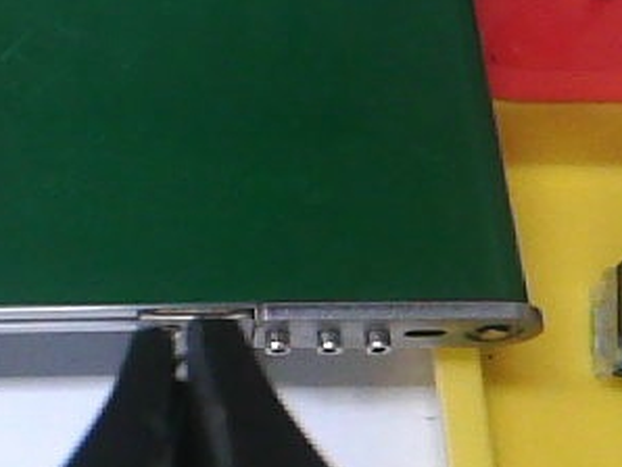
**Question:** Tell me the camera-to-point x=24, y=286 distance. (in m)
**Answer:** 0.282 m

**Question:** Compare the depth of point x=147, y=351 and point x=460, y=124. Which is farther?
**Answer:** Point x=460, y=124

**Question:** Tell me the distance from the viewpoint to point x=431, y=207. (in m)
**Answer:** 0.307 m

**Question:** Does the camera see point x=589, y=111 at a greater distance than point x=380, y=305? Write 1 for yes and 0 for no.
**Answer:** 1

